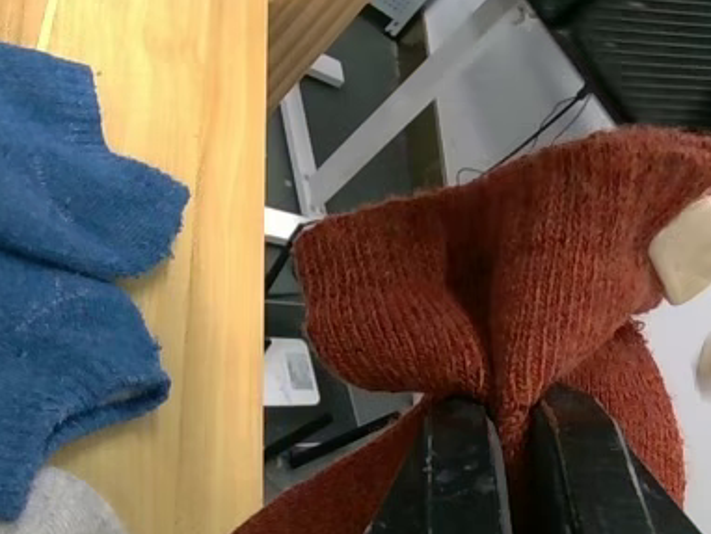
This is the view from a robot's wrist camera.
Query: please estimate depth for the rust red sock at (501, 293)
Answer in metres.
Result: 0.093
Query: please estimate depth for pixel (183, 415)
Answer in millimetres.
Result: 277
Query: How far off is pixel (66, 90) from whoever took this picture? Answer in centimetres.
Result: 30.3
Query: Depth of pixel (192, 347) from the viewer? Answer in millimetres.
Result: 296
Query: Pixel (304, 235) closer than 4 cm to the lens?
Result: no
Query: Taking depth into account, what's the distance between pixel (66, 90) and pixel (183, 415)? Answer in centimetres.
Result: 13.5
